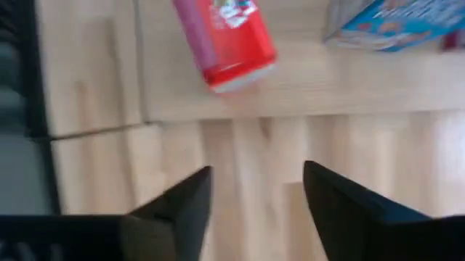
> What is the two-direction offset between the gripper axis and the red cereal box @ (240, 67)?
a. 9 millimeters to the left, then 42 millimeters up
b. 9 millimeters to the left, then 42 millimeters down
a.
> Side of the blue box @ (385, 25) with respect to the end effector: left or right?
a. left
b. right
b.
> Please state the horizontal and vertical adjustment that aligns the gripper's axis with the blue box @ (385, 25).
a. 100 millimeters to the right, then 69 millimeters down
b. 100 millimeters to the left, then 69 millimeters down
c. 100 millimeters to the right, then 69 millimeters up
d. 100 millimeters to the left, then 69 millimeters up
c.
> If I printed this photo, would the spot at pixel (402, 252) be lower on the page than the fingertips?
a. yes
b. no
a.
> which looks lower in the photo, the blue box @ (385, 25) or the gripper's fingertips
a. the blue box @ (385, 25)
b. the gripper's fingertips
b.
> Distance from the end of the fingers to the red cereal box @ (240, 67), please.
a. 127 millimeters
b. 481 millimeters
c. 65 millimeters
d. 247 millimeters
c.
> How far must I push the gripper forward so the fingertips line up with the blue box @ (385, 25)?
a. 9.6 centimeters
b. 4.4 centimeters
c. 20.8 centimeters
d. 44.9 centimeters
a.
